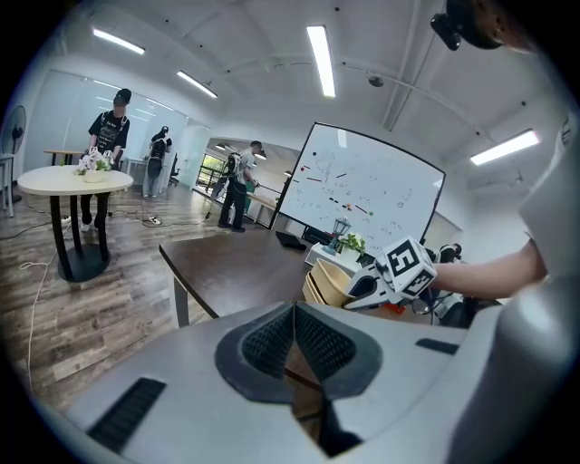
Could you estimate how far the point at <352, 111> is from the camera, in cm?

Somewhere near 248.1cm.

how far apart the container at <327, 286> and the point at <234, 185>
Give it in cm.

Best guess: 241.0cm.

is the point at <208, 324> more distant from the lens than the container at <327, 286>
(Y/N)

N

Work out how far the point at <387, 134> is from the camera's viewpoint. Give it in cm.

It's 235.6cm away.

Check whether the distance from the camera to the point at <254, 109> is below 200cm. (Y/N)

N

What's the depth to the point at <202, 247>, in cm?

Around 39.5cm.

